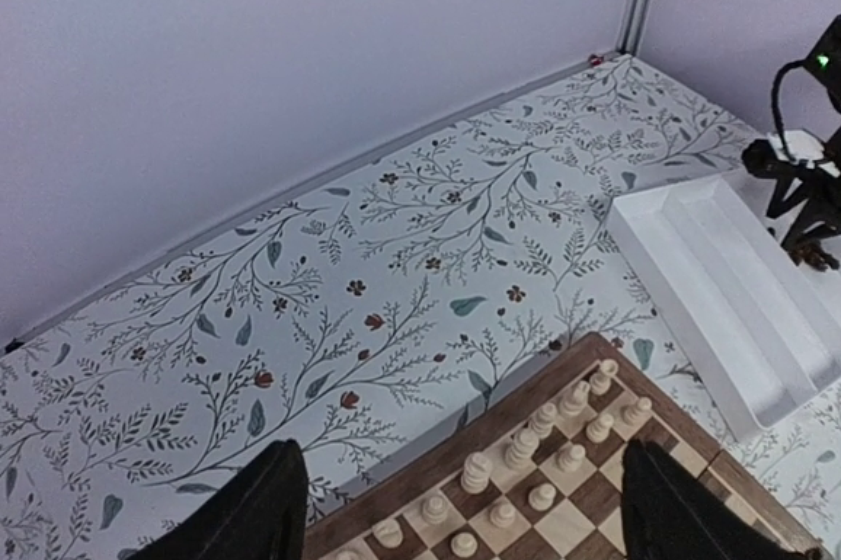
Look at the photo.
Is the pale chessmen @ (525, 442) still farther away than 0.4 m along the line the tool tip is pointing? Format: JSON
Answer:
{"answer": false}
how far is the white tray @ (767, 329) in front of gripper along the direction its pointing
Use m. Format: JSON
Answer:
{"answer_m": 0.244}
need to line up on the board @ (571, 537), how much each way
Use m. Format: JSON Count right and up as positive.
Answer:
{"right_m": 0.070, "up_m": -0.217}
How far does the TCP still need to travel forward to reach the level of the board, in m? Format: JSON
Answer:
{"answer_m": 0.094}
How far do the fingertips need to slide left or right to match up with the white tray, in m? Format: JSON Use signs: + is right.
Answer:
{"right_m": 0.277}
